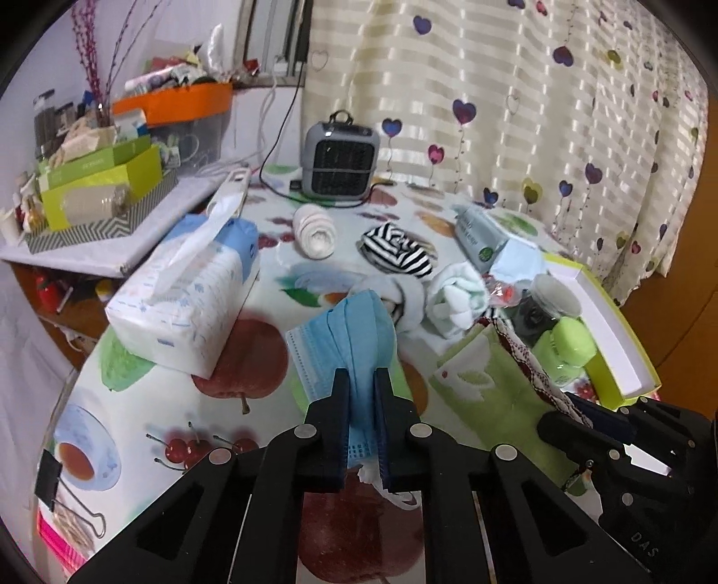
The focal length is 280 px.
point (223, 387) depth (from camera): 7.2 inches.
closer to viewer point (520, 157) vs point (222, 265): Point (222, 265).
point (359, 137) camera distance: 14.2 inches.
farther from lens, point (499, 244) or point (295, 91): Point (295, 91).
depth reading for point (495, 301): 10.6 inches.
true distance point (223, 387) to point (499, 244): 13.2 inches.
